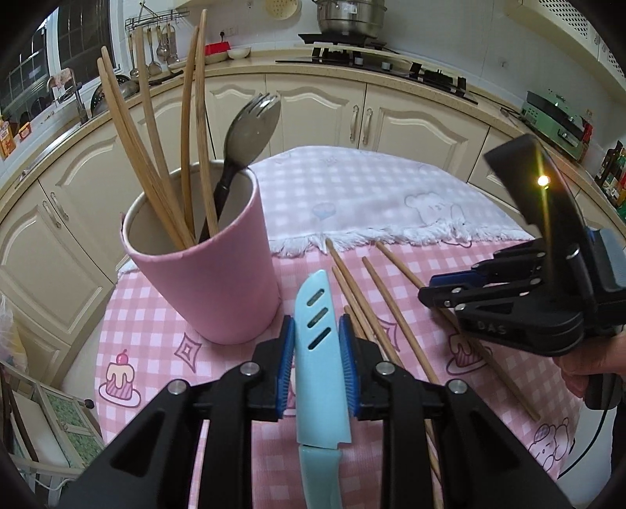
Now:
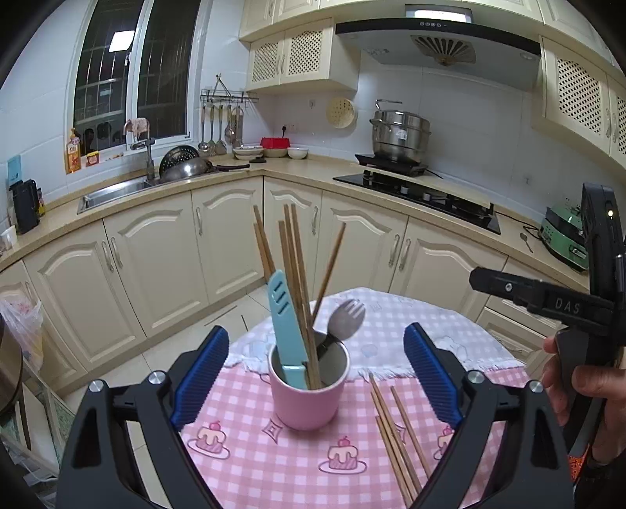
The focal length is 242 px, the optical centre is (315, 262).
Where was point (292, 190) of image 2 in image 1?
[232, 84]
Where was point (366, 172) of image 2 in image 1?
[315, 53]
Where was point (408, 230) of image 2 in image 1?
[367, 99]
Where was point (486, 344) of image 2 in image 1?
[485, 207]
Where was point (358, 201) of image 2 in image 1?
[307, 76]
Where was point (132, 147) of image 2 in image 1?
[60, 100]
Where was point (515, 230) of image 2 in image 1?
[493, 108]
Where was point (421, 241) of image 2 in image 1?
[384, 110]
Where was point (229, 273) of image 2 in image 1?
hidden
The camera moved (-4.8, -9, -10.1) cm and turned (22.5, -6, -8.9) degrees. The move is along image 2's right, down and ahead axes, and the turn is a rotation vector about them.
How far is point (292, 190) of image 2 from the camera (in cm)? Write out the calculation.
In image 1: (232, 84)
Lens distortion: too large to triangulate
Depth by eye: about 115.2 cm
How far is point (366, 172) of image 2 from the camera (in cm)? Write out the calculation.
In image 1: (315, 53)
Lens distortion: too large to triangulate
Depth by eye: about 117.7 cm
